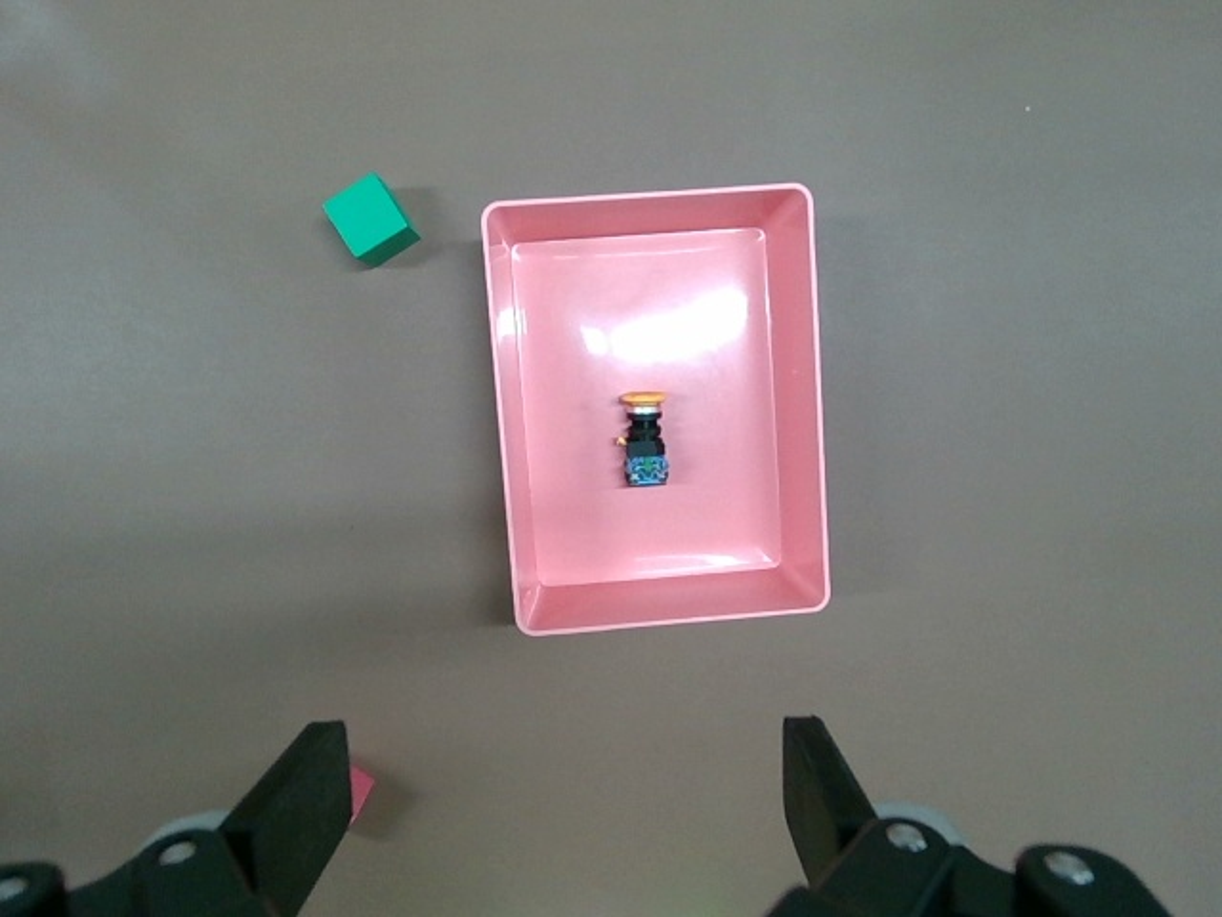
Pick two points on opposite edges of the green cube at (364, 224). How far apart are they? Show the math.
Actual size ≈ 5.1 cm
Opposite edges: (342, 239), (397, 205)
Size in pixels = √((397 - 342)² + (239 - 205)²) = 65 px
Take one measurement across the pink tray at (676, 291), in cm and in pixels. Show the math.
Actual size ≈ 32.4 cm
Opposite edges: (646, 195), (672, 622)
Size in pixels = √((672 - 646)² + (622 - 195)²) = 428 px
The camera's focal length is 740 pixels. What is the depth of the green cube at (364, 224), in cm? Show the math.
Depth = focal length · actual size / size in pixels = 740 · 5.1 / 65 = 58.1 cm
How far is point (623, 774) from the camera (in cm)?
67.8
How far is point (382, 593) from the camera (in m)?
0.652
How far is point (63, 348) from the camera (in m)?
0.619
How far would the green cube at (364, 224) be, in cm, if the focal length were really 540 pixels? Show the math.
Depth = focal length · actual size / size in pixels = 540 · 5.1 / 65 = 42.4 cm
